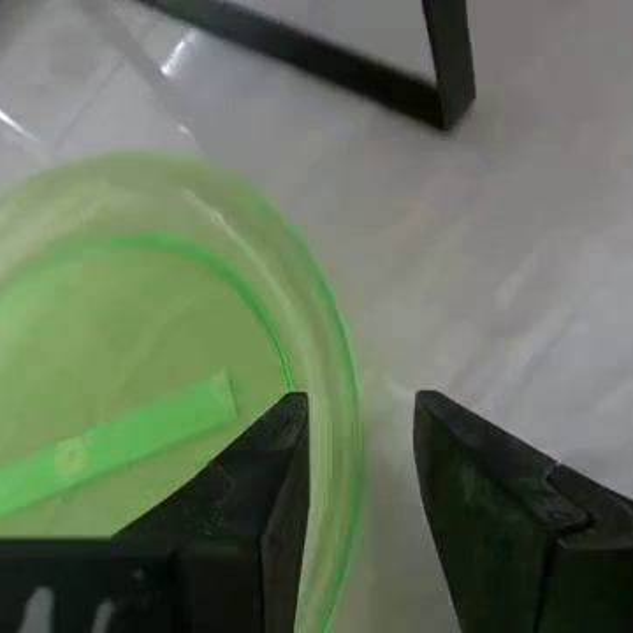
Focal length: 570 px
how far the green plate at 80,405 from gripper fingers
(in centimeters)
8.7 cm.
